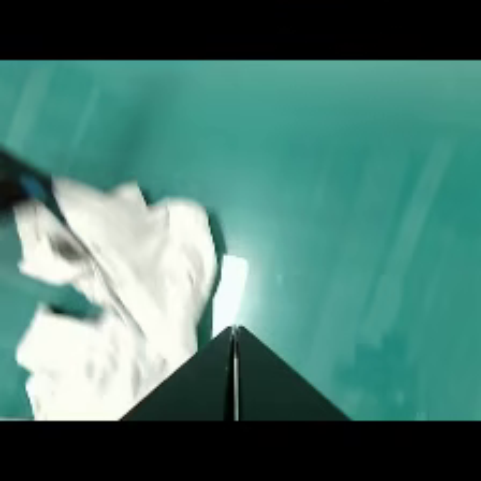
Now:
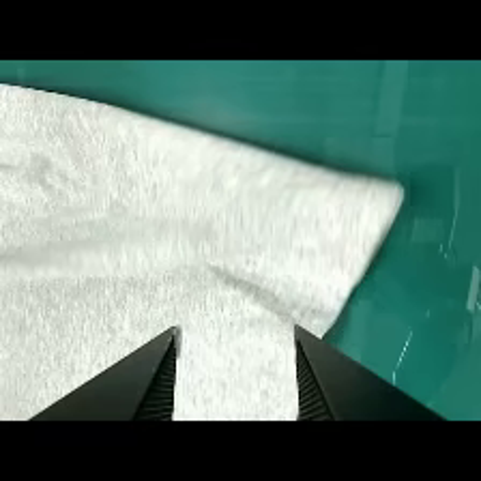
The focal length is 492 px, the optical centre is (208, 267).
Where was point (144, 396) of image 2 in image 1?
on the gripper
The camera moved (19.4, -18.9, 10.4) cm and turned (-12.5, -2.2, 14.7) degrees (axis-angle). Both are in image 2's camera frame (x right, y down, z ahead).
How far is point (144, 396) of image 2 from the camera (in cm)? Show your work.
In image 1: it moves with the camera, so can't triangulate
Depth by eye ≈ 12.3 cm
